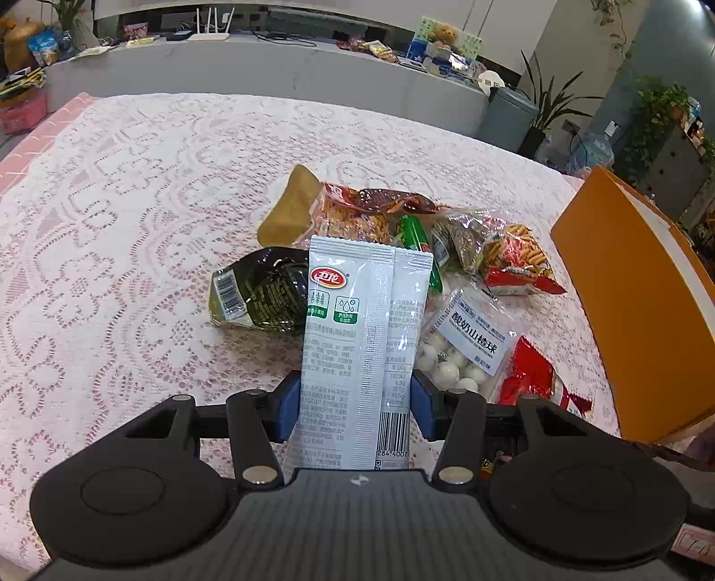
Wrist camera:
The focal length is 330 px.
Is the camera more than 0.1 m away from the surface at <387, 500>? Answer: no
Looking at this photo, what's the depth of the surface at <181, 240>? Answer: It's 0.222 m away.
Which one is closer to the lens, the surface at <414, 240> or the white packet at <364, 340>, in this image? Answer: The nearer one is the white packet at <364, 340>.
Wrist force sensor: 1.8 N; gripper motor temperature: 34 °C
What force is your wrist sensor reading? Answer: My wrist force sensor reads 1.8 N.
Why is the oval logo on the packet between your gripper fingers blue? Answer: The oval logo on that packet is red, not blue.
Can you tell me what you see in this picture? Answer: A black gripper with blue pads is around a white packet with a red oval logo, in front of a pile of assorted wrapped snacks.
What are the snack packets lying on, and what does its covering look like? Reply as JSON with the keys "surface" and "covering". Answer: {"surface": "table", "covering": "pale cloth with a reddish lacy pattern"}
